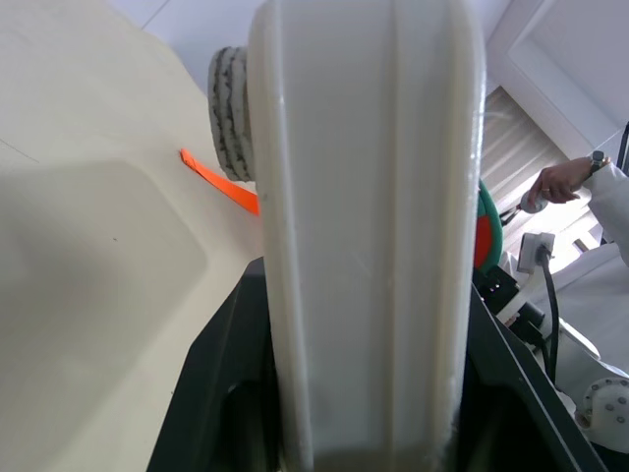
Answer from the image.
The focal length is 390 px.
- is the surface at (358,372) behind the surface at (205,194) depth-wise
Answer yes or no.
- No.
- ok so the surface at (202,348) and the surface at (54,139), which one is further away from the camera in this shot
- The surface at (54,139).
- Would you say the surface at (234,137) lies more than 5 inches from where the camera is? Answer yes or no.
- No.
- What is the distance between the camera and the surface at (227,79) in inches?
- 2.5 inches.
- From the camera's point of view, is the surface at (240,171) more than 4 inches away? Answer yes or no.
- No.
